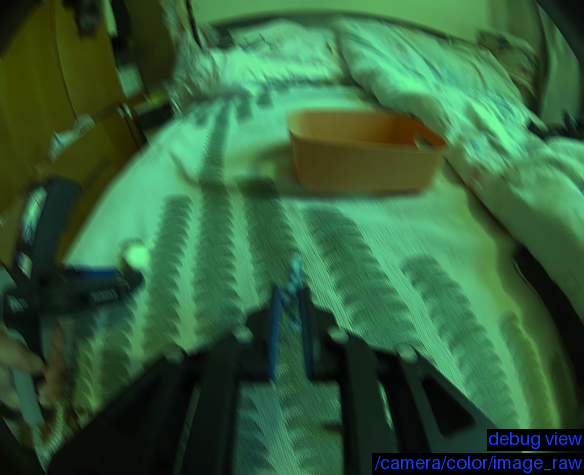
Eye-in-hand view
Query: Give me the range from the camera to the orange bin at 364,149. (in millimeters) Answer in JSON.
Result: {"value_mm": 206}
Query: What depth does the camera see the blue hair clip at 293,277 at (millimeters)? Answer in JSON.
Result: {"value_mm": 124}
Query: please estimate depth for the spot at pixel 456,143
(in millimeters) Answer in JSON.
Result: {"value_mm": 271}
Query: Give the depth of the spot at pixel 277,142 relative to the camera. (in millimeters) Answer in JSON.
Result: {"value_mm": 378}
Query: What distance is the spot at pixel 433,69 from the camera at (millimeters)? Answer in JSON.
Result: {"value_mm": 675}
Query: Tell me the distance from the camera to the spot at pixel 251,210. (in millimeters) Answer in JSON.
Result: {"value_mm": 273}
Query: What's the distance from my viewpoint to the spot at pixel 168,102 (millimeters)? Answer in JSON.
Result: {"value_mm": 1108}
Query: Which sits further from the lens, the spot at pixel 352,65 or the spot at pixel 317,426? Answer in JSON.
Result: {"value": "spot at pixel 352,65"}
